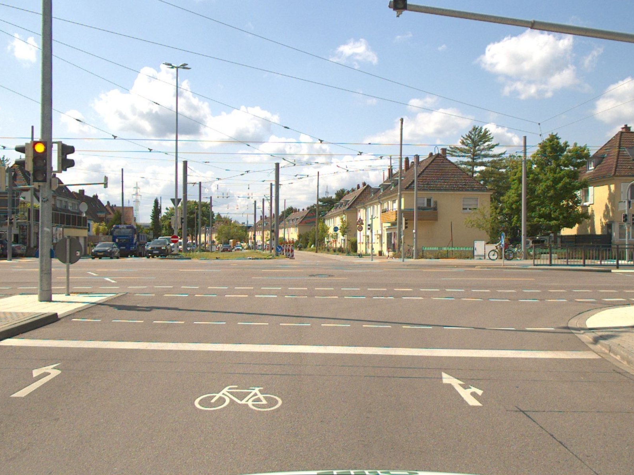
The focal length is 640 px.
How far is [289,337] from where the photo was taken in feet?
31.5

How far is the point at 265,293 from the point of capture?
1573cm

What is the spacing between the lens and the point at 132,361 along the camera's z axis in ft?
25.0

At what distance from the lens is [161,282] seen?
61.2 feet

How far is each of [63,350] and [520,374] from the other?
5633 mm

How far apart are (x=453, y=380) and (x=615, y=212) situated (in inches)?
1834

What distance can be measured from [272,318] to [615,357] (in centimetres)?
570

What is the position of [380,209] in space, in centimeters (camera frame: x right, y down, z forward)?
(746, -306, 7446)

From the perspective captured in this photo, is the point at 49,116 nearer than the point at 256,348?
No

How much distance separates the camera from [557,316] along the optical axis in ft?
40.3

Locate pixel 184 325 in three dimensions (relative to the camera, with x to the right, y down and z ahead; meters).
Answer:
(-2.18, 1.38, 10.63)

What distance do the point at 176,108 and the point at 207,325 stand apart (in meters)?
41.3

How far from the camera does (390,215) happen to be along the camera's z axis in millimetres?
63891

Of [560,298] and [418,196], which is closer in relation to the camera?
[560,298]

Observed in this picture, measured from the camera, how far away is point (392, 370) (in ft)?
23.6

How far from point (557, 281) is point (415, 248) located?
1334 inches

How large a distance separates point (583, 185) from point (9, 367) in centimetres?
4592

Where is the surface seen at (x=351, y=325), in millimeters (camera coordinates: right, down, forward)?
(587, 1429, 10898)

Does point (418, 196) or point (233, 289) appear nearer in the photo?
point (233, 289)

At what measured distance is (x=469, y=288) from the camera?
687 inches

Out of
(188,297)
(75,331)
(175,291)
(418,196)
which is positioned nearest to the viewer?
(75,331)

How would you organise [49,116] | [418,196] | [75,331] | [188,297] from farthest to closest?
[418,196], [188,297], [49,116], [75,331]

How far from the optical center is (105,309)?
1233 centimetres
